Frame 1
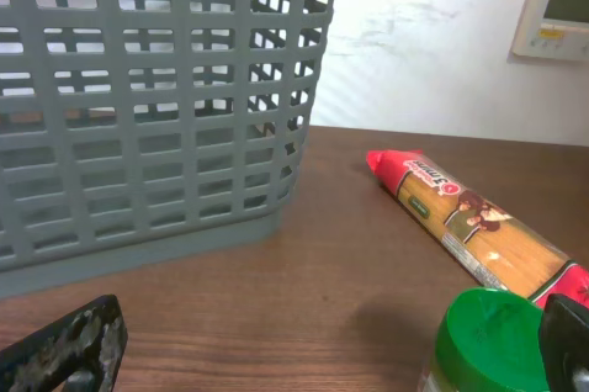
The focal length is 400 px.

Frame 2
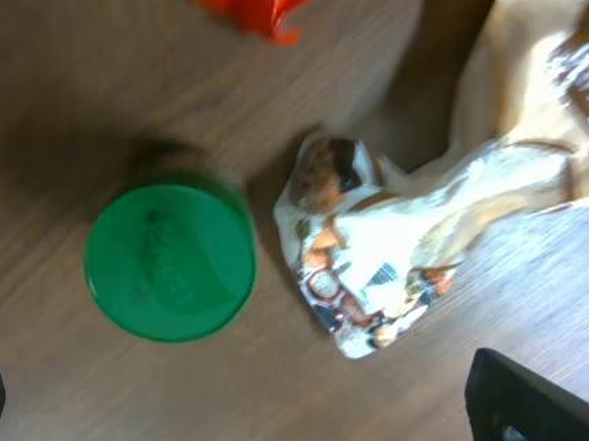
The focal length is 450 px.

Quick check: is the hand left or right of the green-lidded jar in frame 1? left
